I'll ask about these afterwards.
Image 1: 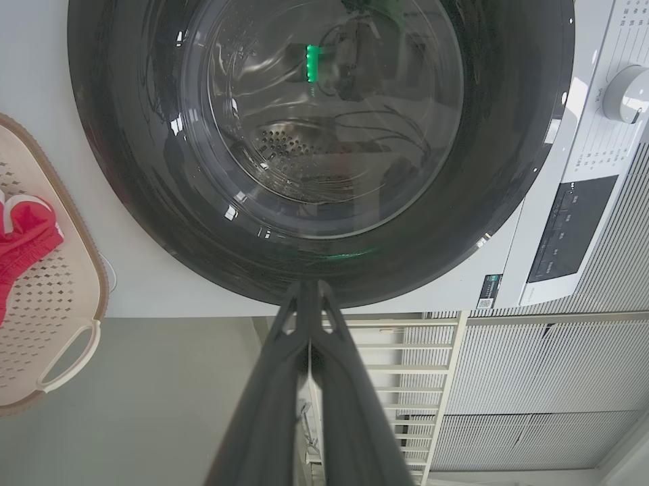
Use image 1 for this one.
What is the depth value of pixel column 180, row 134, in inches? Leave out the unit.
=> 16.2
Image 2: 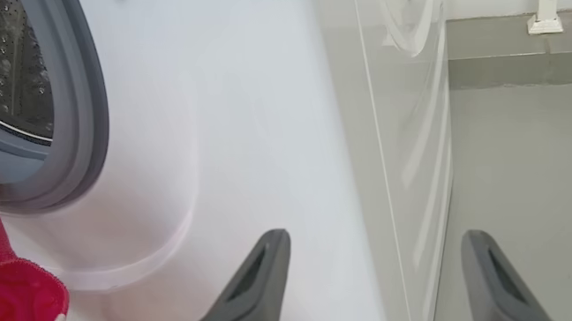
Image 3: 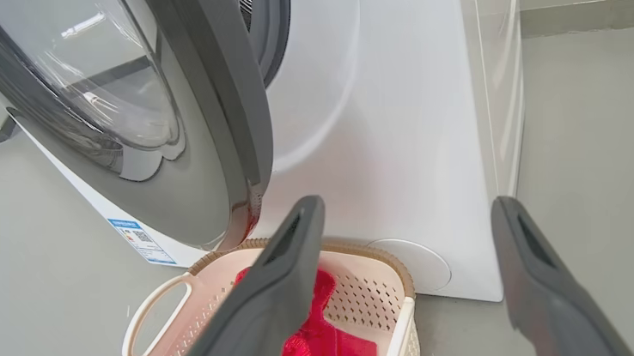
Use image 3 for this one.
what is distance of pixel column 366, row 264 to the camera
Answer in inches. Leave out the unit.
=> 18.9
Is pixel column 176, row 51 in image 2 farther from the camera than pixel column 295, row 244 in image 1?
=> no
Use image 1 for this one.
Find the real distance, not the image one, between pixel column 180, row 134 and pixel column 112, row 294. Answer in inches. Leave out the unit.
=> 11.2
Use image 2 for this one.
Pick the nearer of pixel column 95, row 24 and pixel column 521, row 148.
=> pixel column 95, row 24
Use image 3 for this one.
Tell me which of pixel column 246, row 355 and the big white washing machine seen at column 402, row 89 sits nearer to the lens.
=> pixel column 246, row 355
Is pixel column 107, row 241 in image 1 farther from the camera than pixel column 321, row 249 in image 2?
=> yes
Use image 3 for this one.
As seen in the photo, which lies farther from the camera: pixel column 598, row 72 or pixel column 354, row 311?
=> pixel column 598, row 72
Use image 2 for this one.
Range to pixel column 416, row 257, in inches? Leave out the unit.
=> 15.1
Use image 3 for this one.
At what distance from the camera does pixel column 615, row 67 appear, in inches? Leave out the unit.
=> 32.5
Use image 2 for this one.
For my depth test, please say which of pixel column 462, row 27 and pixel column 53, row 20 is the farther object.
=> pixel column 462, row 27
